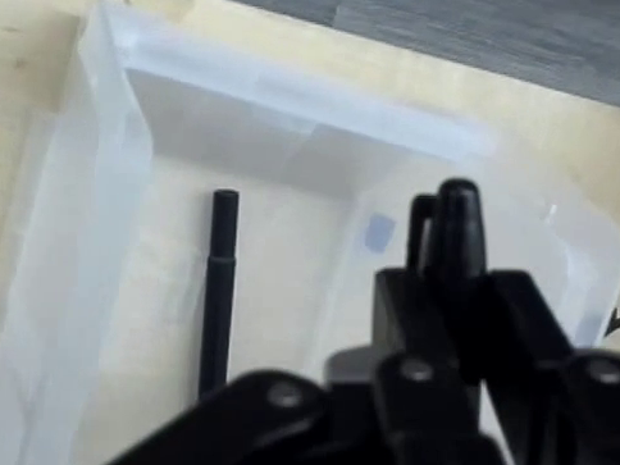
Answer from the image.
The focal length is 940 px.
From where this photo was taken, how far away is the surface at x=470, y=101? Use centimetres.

36.8

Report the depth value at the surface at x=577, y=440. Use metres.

0.120

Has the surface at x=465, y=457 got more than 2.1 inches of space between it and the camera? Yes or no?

yes

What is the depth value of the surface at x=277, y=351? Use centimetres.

35.5

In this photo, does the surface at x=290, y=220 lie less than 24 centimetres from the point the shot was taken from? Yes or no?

no

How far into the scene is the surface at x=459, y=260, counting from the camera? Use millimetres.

160

